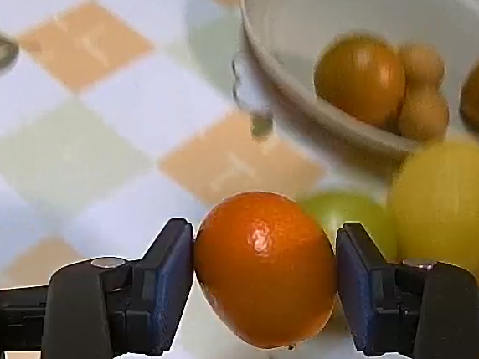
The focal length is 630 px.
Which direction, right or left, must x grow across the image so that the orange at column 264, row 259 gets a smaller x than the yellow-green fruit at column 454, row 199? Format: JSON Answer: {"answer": "right"}
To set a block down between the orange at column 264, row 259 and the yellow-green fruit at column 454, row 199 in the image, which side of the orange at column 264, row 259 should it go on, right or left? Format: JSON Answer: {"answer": "right"}
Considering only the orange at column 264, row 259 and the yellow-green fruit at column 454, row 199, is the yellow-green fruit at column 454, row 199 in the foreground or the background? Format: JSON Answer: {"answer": "the background"}
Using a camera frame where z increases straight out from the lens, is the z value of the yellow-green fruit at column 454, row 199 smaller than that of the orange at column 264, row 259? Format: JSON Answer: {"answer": "no"}
